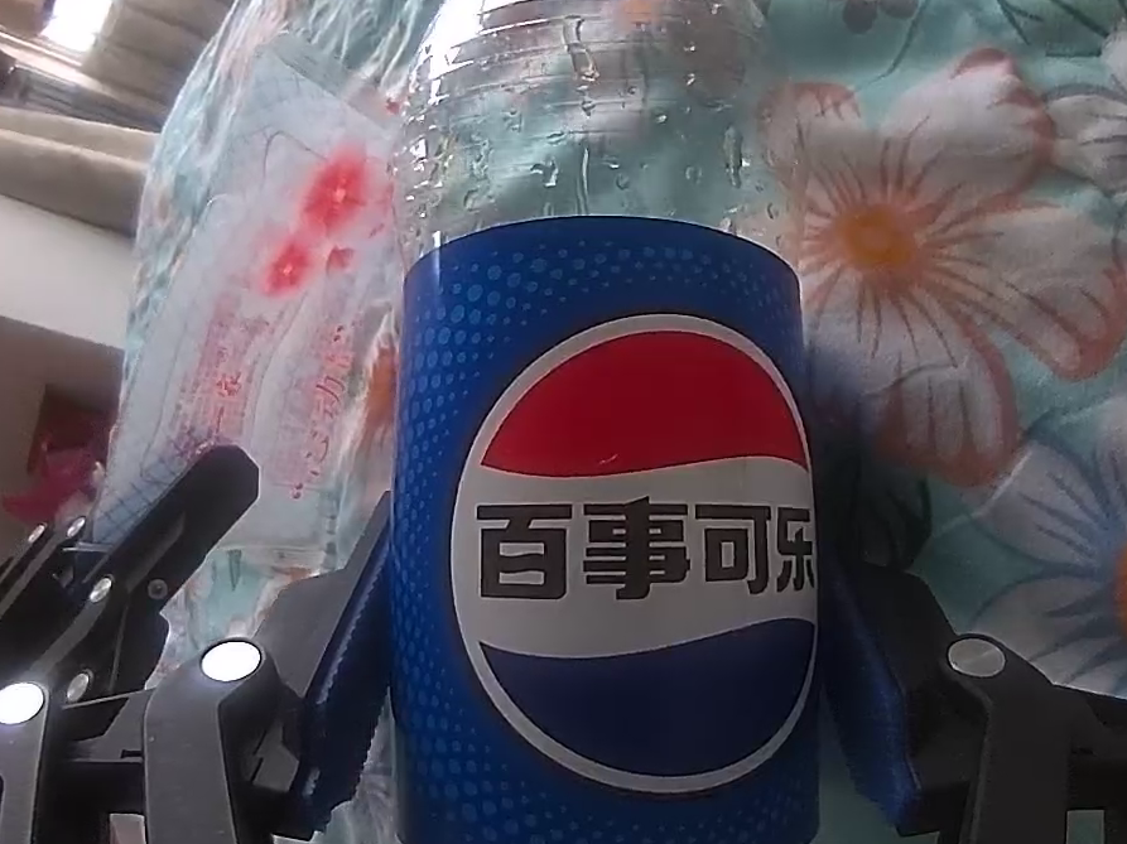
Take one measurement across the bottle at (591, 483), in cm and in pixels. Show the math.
True size ≈ 5.5 cm
Endpoints: (395, 483), (810, 483)
Size in pixels = 810 − 395 = 415 px
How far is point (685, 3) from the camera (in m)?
0.121
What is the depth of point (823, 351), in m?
0.144
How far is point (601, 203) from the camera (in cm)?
10.3
